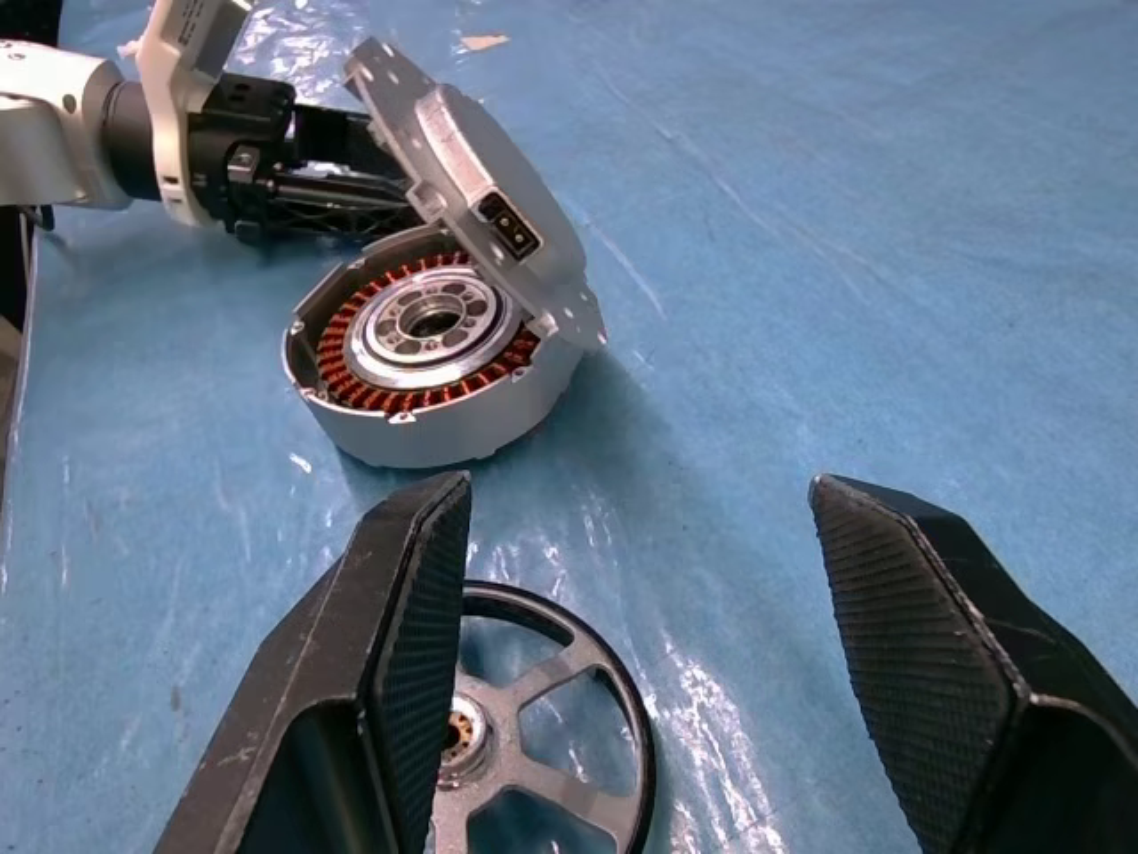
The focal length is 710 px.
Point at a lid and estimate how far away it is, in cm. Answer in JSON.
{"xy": [475, 185], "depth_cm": 15.0}
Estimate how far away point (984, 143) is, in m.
0.29
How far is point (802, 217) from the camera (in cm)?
27.7
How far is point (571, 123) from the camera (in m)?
0.36
